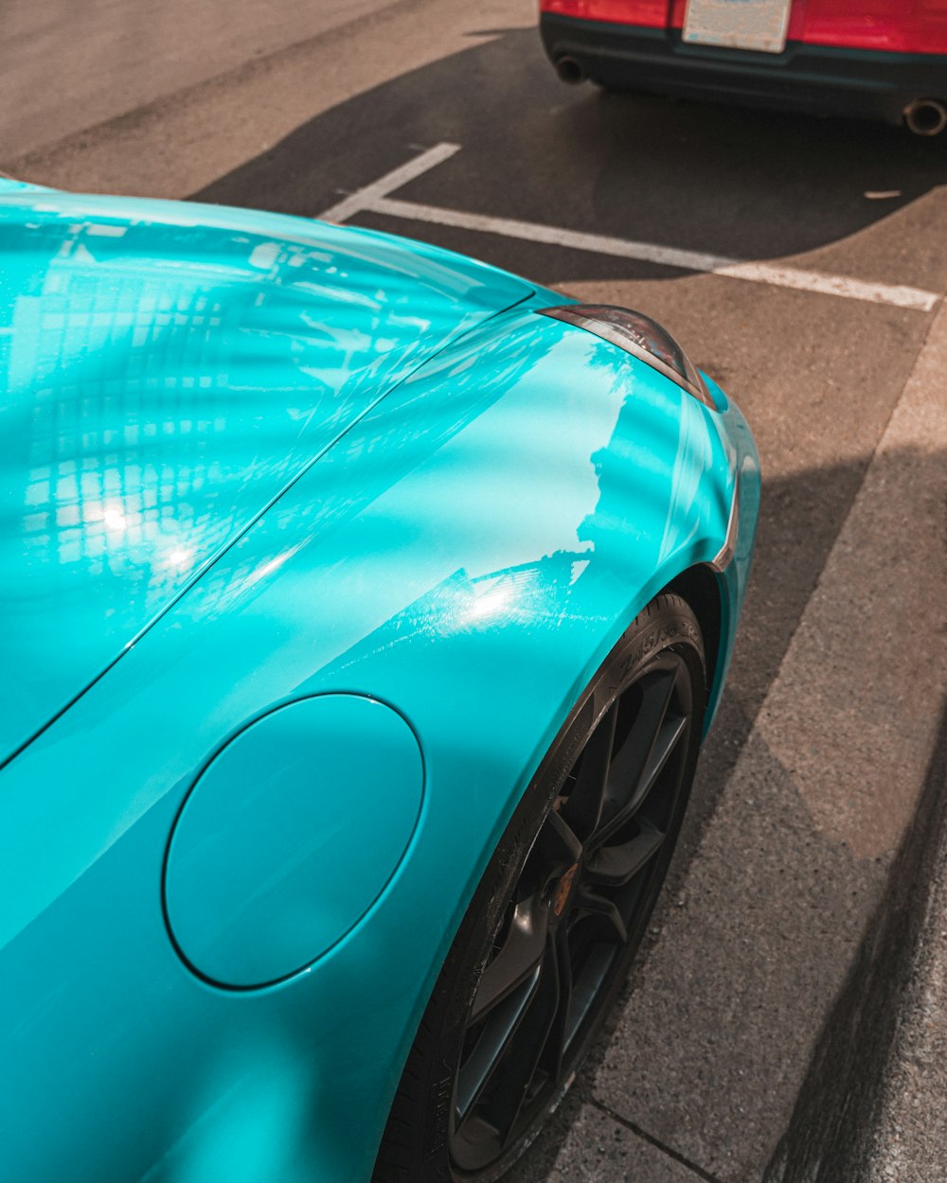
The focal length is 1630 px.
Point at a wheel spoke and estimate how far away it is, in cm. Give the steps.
Position in the image: (526, 1049)
Opposite edges: (500, 1138), (554, 940)
Size in pixels = sqrt((554 - 500)^2 + (1138 - 940)^2) = 205 px
True size: about 16.3 cm
Distance = focal length * true size / size in pixels = 1630 * 16.3 / 205 = 129.6 cm
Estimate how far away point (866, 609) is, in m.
1.83
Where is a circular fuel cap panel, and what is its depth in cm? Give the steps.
Position in the image: (290, 837)
Opposite edges: (195, 969), (387, 706)
Size in pixels = sqrt((387 - 195)^2 + (969 - 706)^2) = 326 px
True size: about 20.9 cm
Distance = focal length * true size / size in pixels = 1630 * 20.9 / 326 = 104.5 cm
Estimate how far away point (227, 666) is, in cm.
107.9
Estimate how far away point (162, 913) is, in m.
1.01
